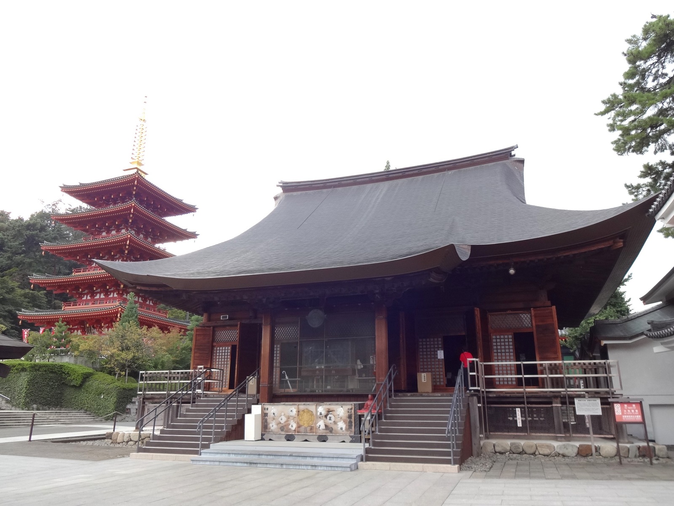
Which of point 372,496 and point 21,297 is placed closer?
point 372,496

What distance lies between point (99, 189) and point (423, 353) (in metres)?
29.4

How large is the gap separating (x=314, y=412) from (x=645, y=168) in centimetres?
1188

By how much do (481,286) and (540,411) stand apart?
314 cm

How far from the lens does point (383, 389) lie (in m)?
10.8

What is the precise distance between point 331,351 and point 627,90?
11.9m

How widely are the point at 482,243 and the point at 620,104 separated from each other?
7695 millimetres

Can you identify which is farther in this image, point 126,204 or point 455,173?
point 126,204

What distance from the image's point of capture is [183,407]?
11891 millimetres

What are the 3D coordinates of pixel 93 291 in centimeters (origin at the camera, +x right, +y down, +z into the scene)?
(-1626, 258, 3234)

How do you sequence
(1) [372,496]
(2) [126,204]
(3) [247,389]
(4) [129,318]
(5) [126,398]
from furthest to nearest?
(2) [126,204], (4) [129,318], (5) [126,398], (3) [247,389], (1) [372,496]

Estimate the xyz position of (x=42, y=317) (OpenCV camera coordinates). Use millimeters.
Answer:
(-19173, 4213, 31531)

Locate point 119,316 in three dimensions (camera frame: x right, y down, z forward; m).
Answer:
(-13.44, 3.91, 29.83)

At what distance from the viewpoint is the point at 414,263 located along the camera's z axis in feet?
32.8

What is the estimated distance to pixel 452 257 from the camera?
9.57 metres

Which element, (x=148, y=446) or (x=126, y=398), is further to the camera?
(x=126, y=398)

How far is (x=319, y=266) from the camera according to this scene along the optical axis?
11078 mm

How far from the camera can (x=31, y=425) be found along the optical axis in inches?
533

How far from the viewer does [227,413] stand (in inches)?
450

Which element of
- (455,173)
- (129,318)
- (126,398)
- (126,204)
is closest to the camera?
(455,173)

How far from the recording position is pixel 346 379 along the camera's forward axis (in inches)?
465

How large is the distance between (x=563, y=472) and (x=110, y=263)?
11.4 m

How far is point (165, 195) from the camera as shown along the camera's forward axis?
115 ft
